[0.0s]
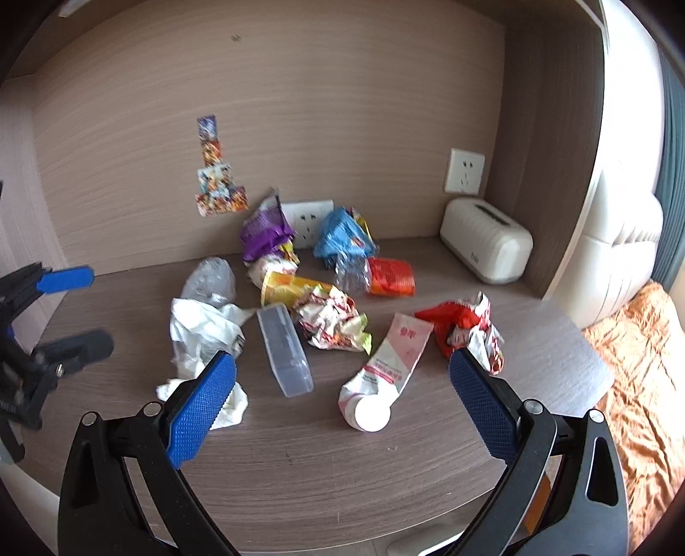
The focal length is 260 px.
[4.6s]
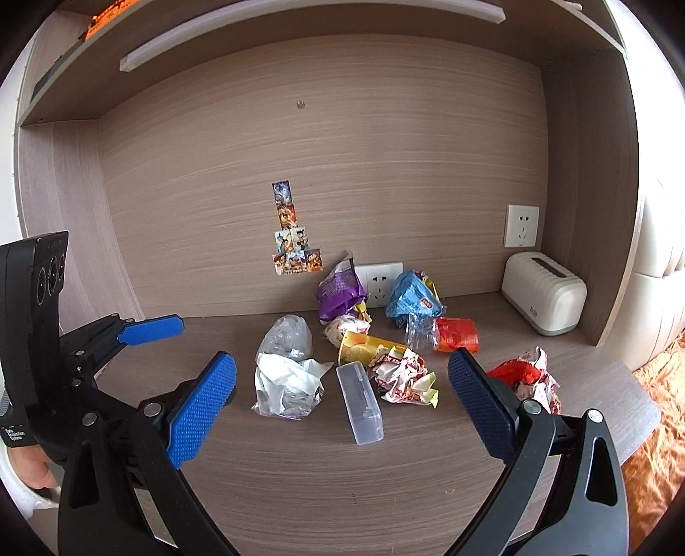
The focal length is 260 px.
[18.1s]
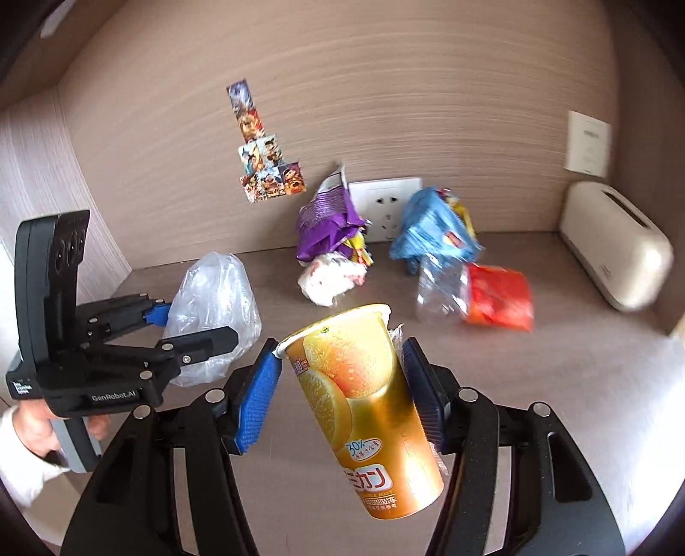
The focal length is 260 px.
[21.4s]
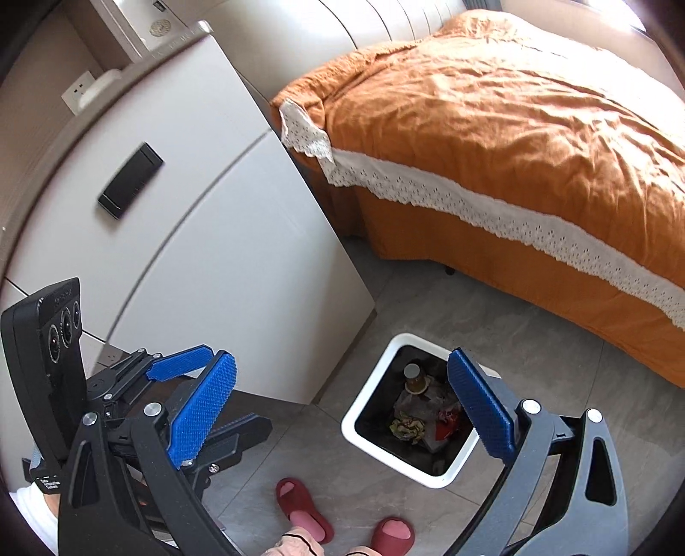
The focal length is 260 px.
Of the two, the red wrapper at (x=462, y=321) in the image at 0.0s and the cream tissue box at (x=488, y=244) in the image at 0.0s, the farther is the cream tissue box.
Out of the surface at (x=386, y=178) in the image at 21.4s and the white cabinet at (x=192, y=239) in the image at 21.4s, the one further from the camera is the surface at (x=386, y=178) in the image at 21.4s.
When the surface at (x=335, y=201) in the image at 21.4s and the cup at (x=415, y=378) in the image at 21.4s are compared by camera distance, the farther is the surface at (x=335, y=201) in the image at 21.4s.
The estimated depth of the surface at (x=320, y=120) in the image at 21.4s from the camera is 44cm.
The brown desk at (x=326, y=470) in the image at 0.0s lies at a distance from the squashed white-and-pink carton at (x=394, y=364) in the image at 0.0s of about 13cm.
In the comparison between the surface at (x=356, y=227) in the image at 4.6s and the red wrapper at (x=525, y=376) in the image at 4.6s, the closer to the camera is the red wrapper at (x=525, y=376) in the image at 4.6s.
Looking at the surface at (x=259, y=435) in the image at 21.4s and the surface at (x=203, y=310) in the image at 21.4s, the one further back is the surface at (x=203, y=310) in the image at 21.4s.
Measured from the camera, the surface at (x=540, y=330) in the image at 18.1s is 18cm away.
